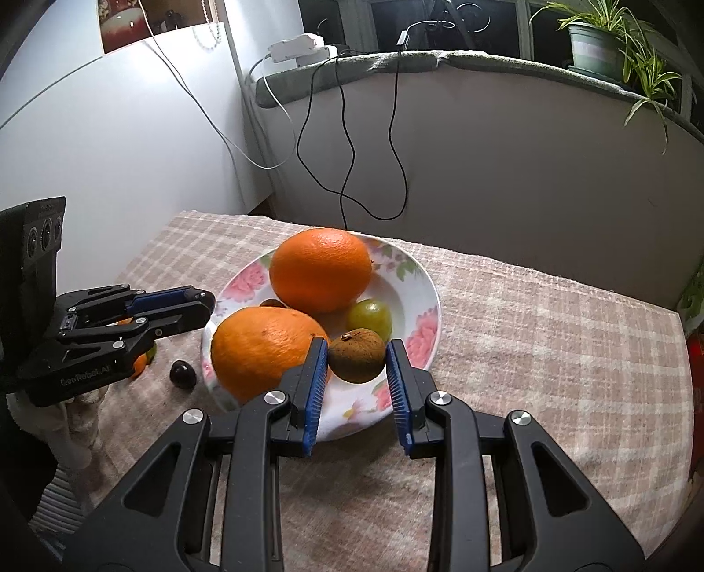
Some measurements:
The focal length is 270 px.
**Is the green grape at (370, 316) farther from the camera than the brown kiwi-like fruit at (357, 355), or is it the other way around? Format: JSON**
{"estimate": "green grape"}

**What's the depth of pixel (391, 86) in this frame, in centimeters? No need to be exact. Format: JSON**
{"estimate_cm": 39}

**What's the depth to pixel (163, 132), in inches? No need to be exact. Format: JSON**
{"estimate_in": 15}

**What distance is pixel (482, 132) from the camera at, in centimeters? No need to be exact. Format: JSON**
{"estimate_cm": 38}

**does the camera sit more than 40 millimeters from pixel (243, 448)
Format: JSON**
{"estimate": true}

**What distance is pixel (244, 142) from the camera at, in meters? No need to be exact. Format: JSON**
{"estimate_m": 0.58}

